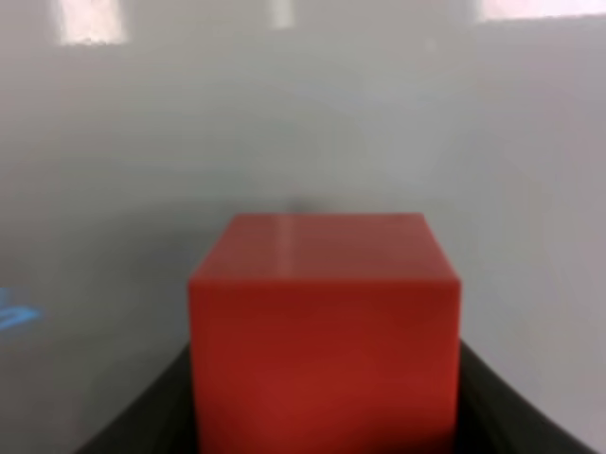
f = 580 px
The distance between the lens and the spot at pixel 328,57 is 15.4 centimetres.
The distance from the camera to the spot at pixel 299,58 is 15.4 centimetres.
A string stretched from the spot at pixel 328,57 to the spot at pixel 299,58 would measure 0.8 centimetres.
